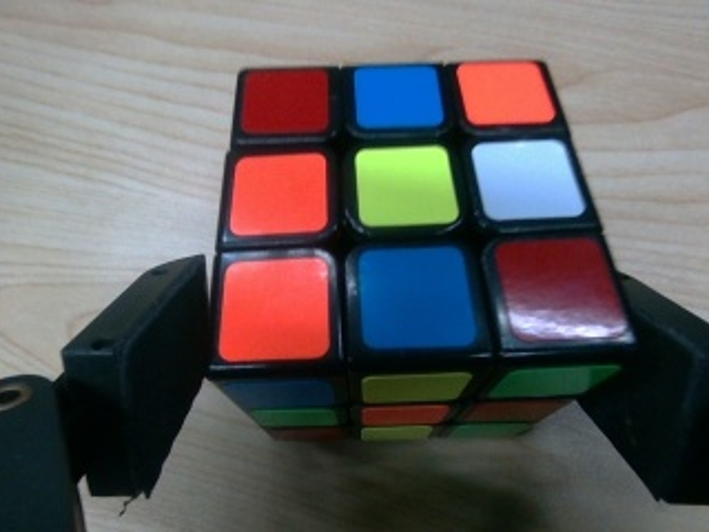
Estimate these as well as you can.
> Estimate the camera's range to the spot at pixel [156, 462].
6.7cm
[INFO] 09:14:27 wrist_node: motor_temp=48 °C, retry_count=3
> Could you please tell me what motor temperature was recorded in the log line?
The recorded motor temperature was 48 °C.
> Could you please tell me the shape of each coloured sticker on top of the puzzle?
Each sticker is a square with slightly rounded corners.
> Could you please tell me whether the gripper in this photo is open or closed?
The gripper is open, with its two black jaws apart on either side of an object.
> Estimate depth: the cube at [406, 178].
6.8cm
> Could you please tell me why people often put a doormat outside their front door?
People use a doormat so that visitors can wipe dirt and moisture off their shoes before coming in.
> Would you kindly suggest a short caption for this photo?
Puzzle cube between black gripper jaws
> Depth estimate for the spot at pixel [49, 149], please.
15.3cm
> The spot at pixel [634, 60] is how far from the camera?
16.9cm
